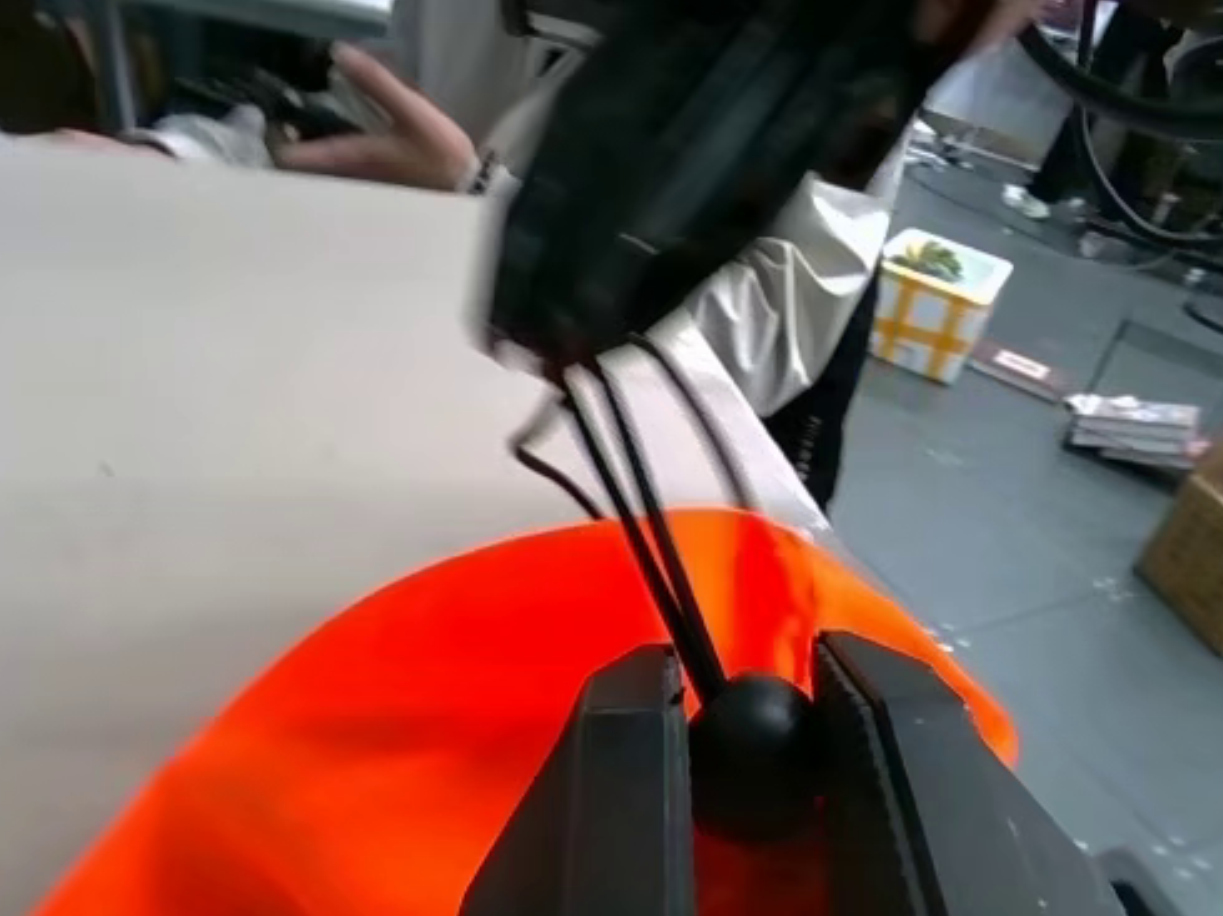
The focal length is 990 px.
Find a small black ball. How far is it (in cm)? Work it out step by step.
Position in the image: (750, 740)
Edge pixels: (755, 675), (755, 839)
Size in the image = 839 - 675 = 164 px
Physical size ≈ 1.6 cm
Depth = focal length * physical size / size in the image = 990 * 1.6 / 164 = 9.7 cm
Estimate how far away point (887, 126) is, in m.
0.14
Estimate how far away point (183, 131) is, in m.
0.80
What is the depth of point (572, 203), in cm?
11.2
